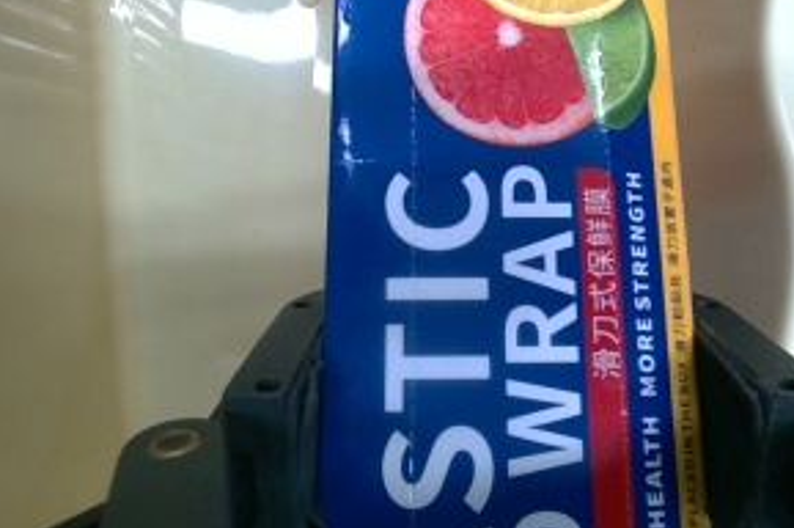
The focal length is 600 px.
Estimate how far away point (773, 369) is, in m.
0.075
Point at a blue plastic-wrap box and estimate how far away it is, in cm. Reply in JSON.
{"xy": [504, 309], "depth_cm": 8.2}
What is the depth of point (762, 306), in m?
0.085
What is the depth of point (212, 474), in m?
0.061
